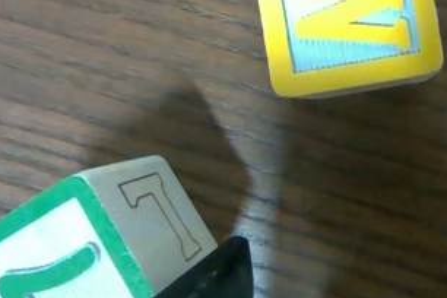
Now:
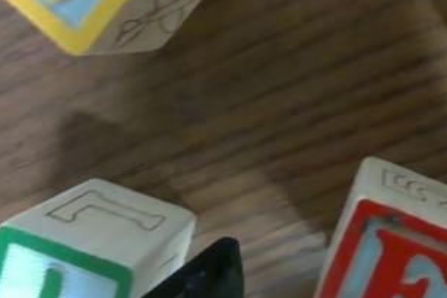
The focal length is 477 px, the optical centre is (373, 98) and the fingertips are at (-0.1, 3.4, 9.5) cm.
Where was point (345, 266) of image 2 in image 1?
out of view
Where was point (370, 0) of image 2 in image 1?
out of view
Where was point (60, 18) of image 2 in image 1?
[290, 52]
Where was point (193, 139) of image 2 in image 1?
[278, 194]
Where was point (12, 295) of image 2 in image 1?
[32, 243]
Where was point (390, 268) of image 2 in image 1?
out of view
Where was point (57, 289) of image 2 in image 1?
[78, 271]
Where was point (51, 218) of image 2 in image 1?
[120, 193]
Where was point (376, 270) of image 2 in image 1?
out of view
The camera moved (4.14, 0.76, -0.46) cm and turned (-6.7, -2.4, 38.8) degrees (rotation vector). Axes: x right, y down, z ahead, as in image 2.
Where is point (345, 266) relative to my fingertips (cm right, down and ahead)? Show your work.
Match in image 1: out of view, so can't triangulate
Depth by eye: about 9.0 cm
Right of the camera = (x - centre x) * depth / focal length = (345 - 373) * 9.0 / 477 = -0.5 cm
Down from the camera = (y - centre y) * depth / focal length = (266 - 98) * 9.0 / 477 = 3.2 cm
Offset = (right, down, depth) - fingertips = (-0.5, 3.2, 9.0) - (-0.1, 3.4, 9.5) = (-0.4, -0.2, -0.5) cm
Would the fingertips close on that exact spot? yes
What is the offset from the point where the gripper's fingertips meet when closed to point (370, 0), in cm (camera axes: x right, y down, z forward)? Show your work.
Match in image 1: out of view, so can't triangulate
Depth by eye: about 11.3 cm
Right of the camera = (x - centre x) * depth / focal length = (370 - 373) * 11.3 / 477 = -0.1 cm
Down from the camera = (y - centre y) * depth / focal length = (0 - 98) * 11.3 / 477 = -2.3 cm
Offset = (right, down, depth) - fingertips = (-0.1, -2.3, 11.3) - (-0.1, 3.4, 9.5) = (0.0, -5.7, 1.8) cm
Would the fingertips close on that exact spot? no
